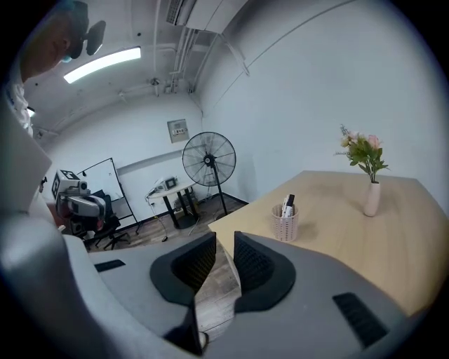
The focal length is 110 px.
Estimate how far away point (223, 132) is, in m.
2.010
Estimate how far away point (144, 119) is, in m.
2.014
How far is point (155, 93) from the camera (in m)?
2.011
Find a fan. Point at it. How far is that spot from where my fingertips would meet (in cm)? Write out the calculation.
Where the fingertips would meet: at (218, 228), depth ≈ 10.7 cm
Fan: at (209, 158), depth ≈ 153.1 cm
Ahead = object depth − fingertip depth = 153.1 − 10.7 = 142.4 cm
Right of the fingertips ≈ -22.1 cm
Down from the fingertips ≈ -34.8 cm
Straight-line distance = √(ahead² + right² + down²) = √(142.4² + (-22.1)² + (-34.8)²) = 148.2 cm
